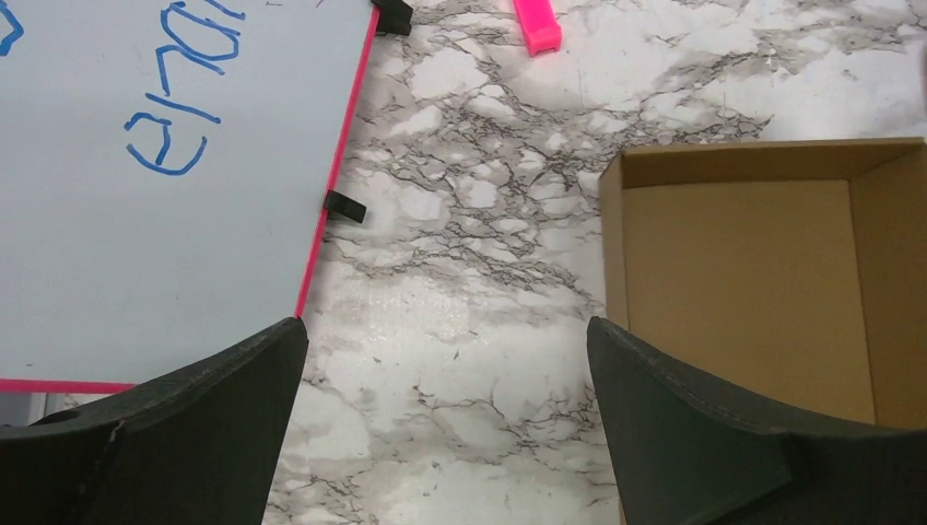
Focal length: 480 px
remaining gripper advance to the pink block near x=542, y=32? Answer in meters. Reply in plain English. Projected onto the approach axis, the distance from the fingertips to the pink block near x=542, y=32 comes to 0.277 m.
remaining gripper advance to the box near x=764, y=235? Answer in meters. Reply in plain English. Projected onto the approach axis, the distance from the fingertips to the box near x=764, y=235 comes to 0.153 m.
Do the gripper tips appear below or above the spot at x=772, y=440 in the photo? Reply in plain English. In the photo, the gripper tips are above the spot at x=772, y=440.
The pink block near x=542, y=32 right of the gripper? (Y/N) Y
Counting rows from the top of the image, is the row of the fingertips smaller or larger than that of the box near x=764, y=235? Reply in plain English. The row number is larger for the fingertips.
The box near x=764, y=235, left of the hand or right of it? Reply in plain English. In this image, the box near x=764, y=235 sits on the gripper's right.
